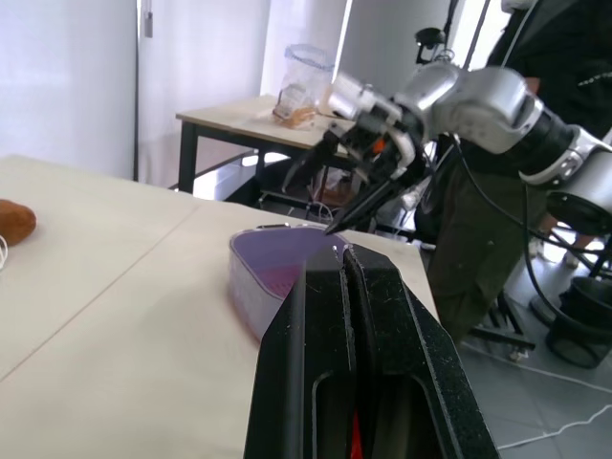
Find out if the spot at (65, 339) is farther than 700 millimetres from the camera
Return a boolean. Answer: False
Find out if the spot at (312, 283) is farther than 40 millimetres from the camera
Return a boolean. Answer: True
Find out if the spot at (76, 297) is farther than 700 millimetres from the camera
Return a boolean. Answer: False
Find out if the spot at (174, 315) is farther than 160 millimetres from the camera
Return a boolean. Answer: True
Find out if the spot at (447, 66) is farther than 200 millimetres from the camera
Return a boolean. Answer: True
